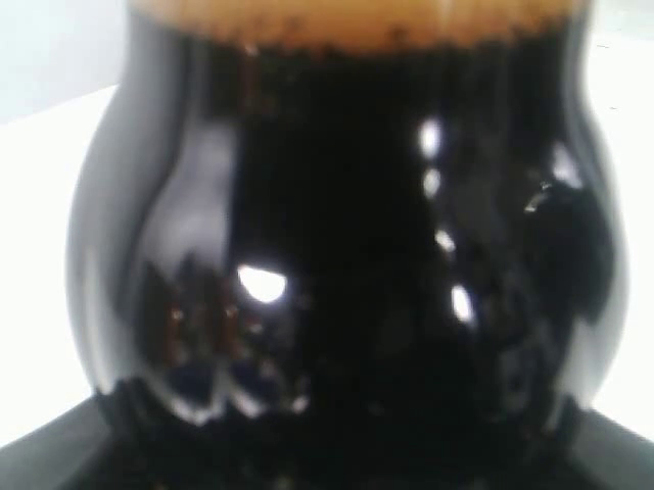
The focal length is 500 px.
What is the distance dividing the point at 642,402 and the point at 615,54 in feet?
1.520

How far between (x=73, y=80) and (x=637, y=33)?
2.043 ft

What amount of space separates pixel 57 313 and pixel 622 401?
279mm

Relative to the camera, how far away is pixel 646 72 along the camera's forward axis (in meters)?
0.512

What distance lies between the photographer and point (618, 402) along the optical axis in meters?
0.221

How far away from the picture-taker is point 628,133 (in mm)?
415

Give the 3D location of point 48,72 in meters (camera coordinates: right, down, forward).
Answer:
(-0.243, -0.132, 0.447)

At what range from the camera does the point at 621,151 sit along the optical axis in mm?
394

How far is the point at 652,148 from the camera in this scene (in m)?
0.393

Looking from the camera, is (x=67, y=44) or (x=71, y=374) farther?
(x=67, y=44)

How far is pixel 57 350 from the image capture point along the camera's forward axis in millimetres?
252

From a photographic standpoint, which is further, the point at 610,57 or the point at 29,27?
the point at 610,57

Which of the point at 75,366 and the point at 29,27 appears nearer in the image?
the point at 75,366

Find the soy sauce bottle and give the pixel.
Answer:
[347,255]

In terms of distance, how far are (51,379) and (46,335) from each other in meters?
0.030

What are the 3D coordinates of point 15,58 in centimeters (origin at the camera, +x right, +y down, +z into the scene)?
(-26.2, -13.9, 43.1)

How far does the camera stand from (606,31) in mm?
609

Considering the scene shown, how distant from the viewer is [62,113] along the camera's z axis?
0.461m
